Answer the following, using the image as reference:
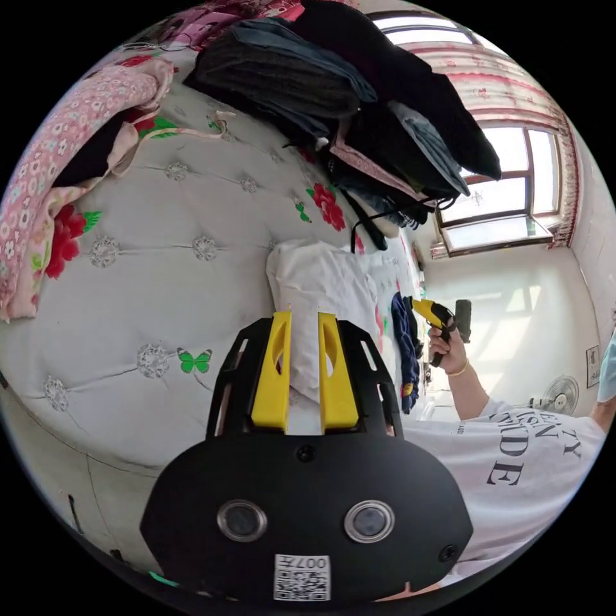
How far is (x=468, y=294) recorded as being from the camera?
2428mm

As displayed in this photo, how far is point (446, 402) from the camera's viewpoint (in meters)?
2.055

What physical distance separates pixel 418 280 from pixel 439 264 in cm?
100.8

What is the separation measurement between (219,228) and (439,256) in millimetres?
3490

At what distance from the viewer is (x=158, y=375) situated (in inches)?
6.96

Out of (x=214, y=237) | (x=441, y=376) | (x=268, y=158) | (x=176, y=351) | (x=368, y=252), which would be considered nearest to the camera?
(x=176, y=351)

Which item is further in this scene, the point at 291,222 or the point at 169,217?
the point at 291,222

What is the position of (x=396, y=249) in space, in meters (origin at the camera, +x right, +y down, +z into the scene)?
(0.761, -0.563, 1.443)

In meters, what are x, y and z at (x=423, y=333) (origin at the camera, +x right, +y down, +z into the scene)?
(1.645, 0.290, 2.308)

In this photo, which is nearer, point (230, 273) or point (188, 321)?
point (188, 321)

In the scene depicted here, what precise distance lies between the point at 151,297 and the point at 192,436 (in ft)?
0.669

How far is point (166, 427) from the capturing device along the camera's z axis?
166mm

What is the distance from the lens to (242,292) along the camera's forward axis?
30.5cm

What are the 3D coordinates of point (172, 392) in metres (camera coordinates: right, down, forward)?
(-0.187, 0.107, 0.187)

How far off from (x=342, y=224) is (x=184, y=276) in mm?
616

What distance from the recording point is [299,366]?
0.302 metres

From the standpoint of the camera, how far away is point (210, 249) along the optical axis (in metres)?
0.265

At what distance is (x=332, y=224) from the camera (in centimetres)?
59.6

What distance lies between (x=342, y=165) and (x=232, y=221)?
52.2 cm

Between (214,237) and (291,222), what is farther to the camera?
(291,222)

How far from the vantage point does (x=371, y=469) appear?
0.041 m

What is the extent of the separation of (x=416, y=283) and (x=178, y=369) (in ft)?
8.737

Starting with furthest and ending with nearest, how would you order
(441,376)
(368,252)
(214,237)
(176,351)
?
(441,376)
(368,252)
(214,237)
(176,351)
